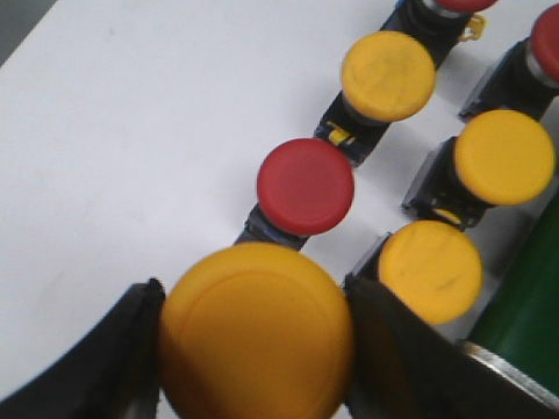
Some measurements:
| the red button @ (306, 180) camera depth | 0.219 m |
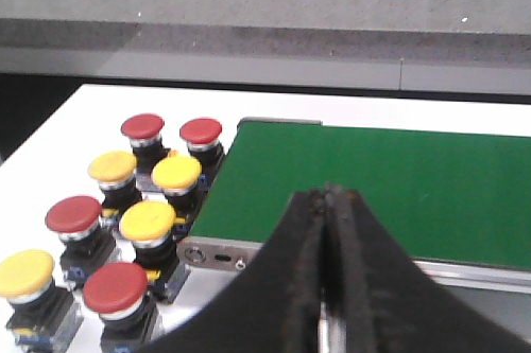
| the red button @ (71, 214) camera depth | 0.381 m |
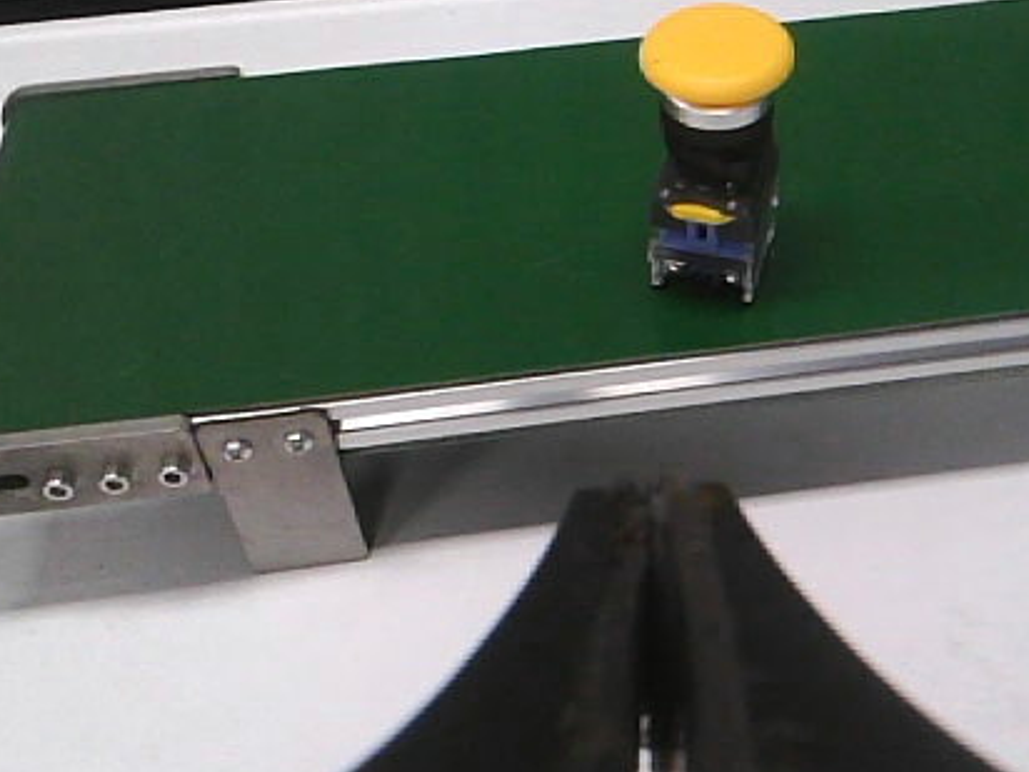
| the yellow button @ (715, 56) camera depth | 0.301 m |
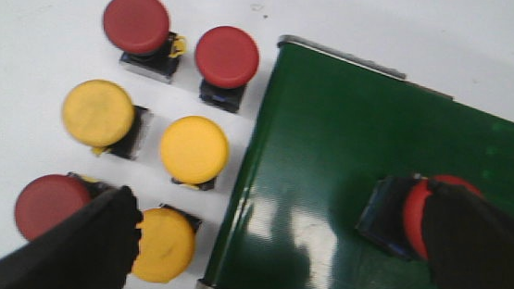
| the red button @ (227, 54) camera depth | 0.265 m |
